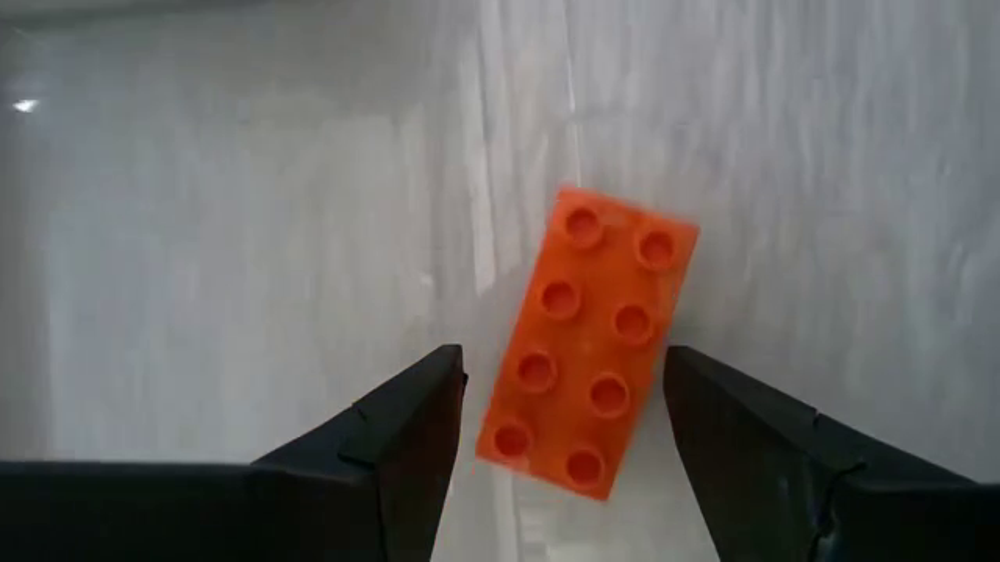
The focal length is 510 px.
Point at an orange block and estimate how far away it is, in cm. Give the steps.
Location: (574, 381)
Endpoints: (541, 477), (633, 206)
Apparent span = √((633 - 541)² + (477 - 206)²) = 286 px
Real span ≈ 5.8 cm
Distance = focal length · real span / apparent span = 510 · 5.8 / 286 = 10.3 cm
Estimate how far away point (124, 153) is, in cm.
15.1
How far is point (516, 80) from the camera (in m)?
0.14
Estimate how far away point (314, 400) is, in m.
0.14
